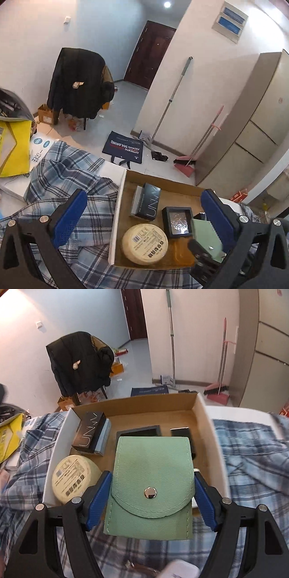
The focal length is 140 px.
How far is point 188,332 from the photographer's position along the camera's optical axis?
3.338 feet

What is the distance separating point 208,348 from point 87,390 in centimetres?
130.3

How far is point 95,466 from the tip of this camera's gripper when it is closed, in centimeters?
7.7

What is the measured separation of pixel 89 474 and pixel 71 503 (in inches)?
3.14

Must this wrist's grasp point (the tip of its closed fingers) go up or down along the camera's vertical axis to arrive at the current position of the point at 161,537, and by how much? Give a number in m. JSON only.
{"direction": "down", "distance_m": 0.037}

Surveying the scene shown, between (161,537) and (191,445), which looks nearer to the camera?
(161,537)

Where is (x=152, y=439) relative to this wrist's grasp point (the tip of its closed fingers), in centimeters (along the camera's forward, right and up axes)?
(0.2, 0.1, 3.5)

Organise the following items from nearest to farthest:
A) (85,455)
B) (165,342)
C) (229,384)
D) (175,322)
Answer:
1. (85,455)
2. (175,322)
3. (165,342)
4. (229,384)

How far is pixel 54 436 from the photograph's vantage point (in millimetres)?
249

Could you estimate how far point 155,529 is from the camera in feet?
0.276

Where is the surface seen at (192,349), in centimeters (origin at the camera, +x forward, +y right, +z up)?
(114.9, 48.3, 87.0)

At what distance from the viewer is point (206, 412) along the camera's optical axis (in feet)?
0.594

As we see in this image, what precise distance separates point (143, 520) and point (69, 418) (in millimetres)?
217

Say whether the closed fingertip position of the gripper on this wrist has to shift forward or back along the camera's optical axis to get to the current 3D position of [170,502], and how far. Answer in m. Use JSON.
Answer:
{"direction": "back", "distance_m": 0.034}

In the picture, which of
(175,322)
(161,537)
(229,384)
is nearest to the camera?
(161,537)

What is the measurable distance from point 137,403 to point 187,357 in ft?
4.411

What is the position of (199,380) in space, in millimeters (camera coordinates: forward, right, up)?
(1429, 636, 622)

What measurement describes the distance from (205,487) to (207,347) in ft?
4.828

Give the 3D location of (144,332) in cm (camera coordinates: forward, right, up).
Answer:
(315.6, -3.0, 291.5)

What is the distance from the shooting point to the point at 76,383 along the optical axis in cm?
118.9

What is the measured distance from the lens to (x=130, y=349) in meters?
2.814

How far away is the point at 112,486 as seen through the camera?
10.7 cm

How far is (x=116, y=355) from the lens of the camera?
2588mm

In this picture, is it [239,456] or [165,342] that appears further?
[165,342]

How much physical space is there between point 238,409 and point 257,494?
18.3 centimetres

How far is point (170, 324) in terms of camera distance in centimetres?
99.1
